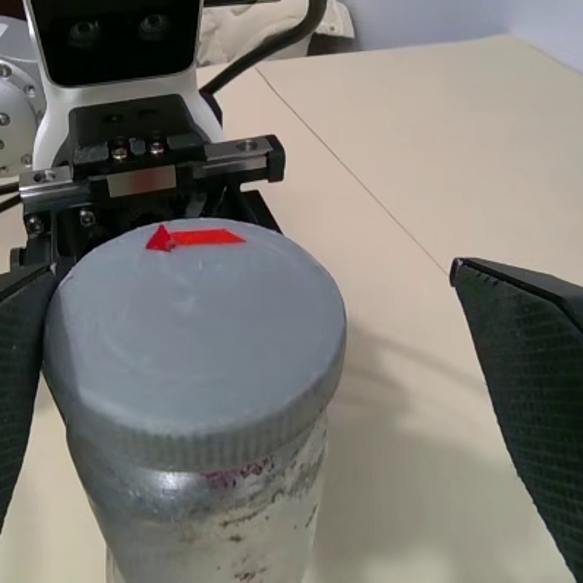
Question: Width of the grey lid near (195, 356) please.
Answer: 4.5 centimetres.

